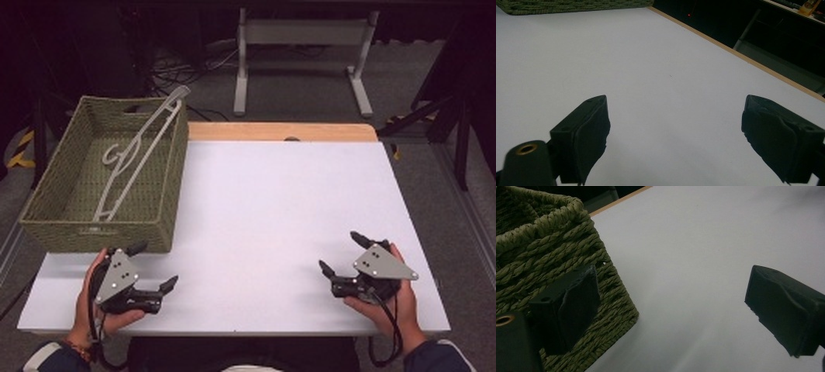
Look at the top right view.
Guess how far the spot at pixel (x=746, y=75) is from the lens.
35.2cm.
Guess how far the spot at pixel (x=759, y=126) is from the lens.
7.9cm.
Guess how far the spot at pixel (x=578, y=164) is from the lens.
6.3cm.
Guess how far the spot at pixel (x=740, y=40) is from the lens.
156.0cm.
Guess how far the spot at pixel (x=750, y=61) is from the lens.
47.2cm.
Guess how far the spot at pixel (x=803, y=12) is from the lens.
97.1cm.
